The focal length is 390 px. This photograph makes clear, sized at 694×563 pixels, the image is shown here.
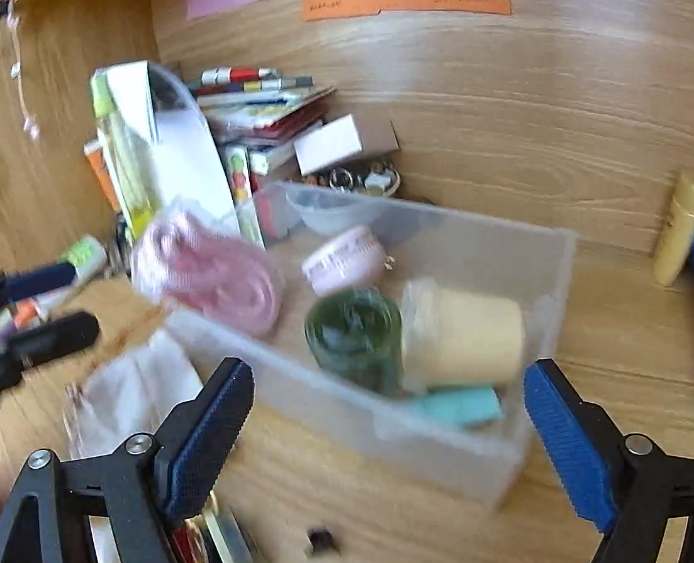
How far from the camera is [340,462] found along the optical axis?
0.209 m

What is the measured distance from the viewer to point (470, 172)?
0.353 m

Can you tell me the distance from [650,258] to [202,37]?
0.573 m

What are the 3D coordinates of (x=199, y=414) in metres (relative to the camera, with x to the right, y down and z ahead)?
(-0.035, 0.031, 0.082)

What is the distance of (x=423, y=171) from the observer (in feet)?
1.240

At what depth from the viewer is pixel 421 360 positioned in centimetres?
19.1

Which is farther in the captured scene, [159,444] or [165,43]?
[165,43]

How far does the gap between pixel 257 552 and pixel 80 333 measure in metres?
0.137

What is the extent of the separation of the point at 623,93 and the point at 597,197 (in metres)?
0.103

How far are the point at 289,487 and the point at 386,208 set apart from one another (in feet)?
0.670

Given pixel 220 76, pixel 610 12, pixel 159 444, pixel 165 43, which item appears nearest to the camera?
pixel 159 444

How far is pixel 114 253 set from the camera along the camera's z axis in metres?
0.417

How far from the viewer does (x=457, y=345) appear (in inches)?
7.52

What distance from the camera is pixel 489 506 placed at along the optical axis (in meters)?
0.170

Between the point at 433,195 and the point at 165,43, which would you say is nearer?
the point at 433,195

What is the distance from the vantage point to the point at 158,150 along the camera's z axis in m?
0.375

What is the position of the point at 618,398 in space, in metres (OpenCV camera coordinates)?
(0.174, 0.080, 0.200)

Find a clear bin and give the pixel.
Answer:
(393, 411)
